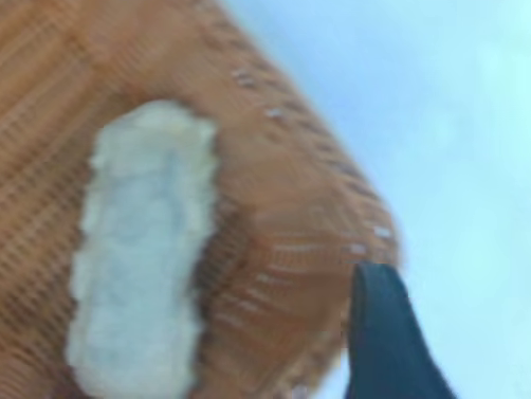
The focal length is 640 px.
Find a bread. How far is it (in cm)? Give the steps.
Position in the image: (145, 241)
Endpoints: (81, 243), (198, 258)
Size in pixels = sqrt((198 - 81)**2 + (258 - 243)**2) = 118 px
Physical size ~ 5.7 cm
Depth = focal length * physical size / size in pixels = 640 * 5.7 / 118 = 30.9 cm
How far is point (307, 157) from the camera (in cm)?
31.1
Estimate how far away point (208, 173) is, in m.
0.318
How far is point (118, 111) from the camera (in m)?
0.350
